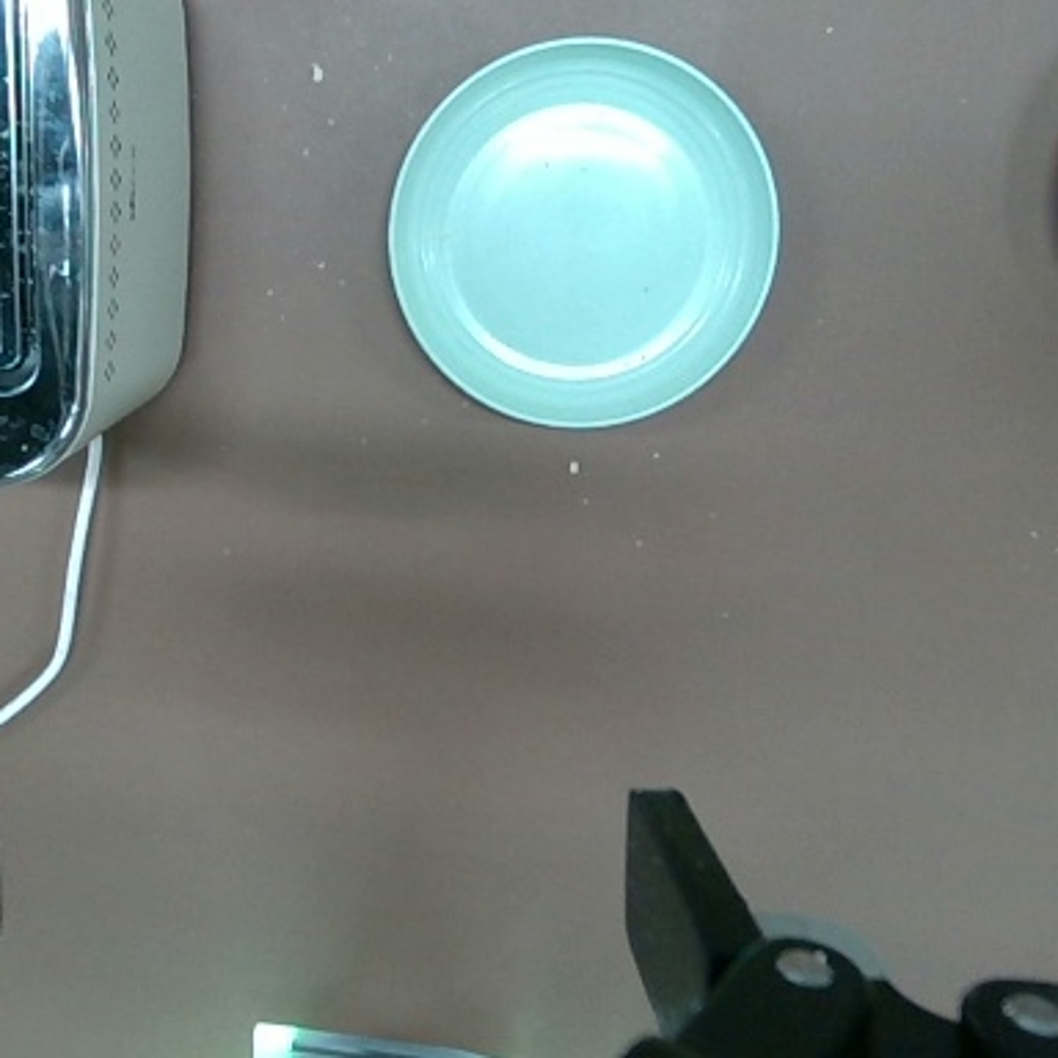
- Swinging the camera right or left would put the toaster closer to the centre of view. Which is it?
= left
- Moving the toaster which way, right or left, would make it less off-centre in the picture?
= right
